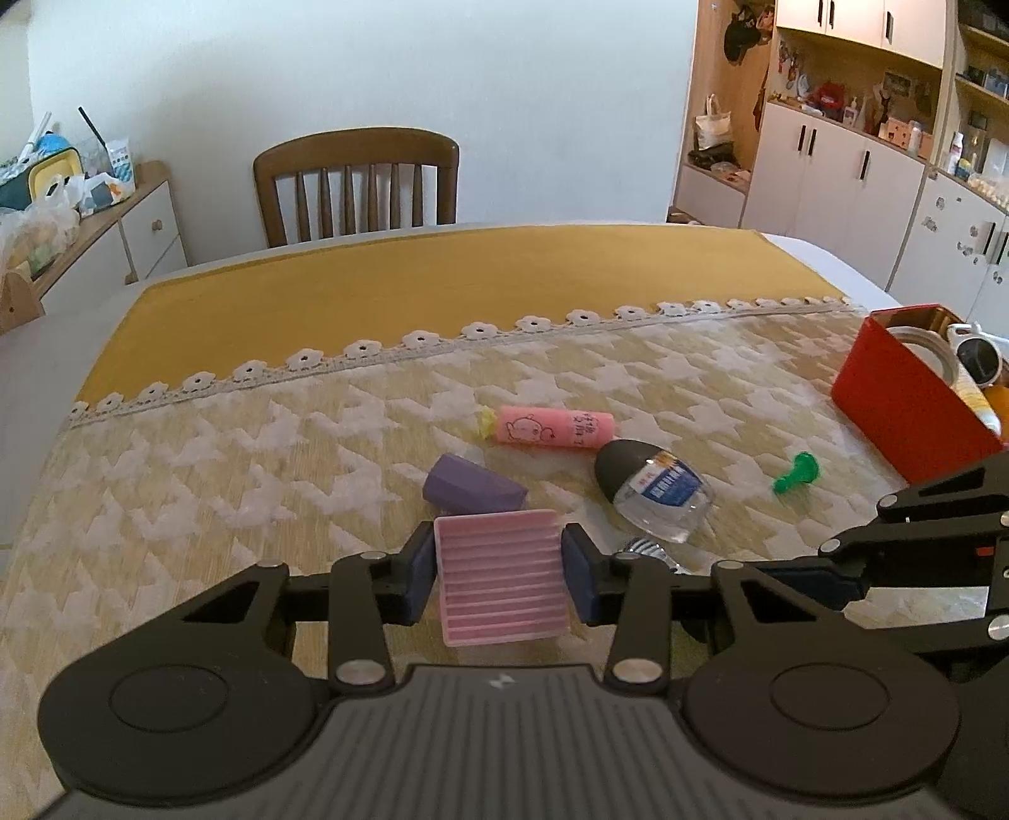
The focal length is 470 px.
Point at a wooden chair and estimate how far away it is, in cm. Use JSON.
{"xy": [357, 149], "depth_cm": 81.3}
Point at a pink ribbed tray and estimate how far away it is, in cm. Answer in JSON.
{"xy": [502, 578], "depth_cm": 14.2}
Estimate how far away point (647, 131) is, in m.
1.038
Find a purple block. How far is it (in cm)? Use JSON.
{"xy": [473, 489], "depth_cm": 18.1}
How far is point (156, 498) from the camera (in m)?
0.179
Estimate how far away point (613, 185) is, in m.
1.126
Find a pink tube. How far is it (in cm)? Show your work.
Location: (555, 429)
Endpoints: (480, 422), (614, 433)
Size in pixels = sqrt((614 - 480)^2 + (433 - 422)^2) = 134 px
Real size: about 6.0 cm
Distance = focal length * real size / size in pixels = 470 * 6.0 / 134 = 21.0 cm
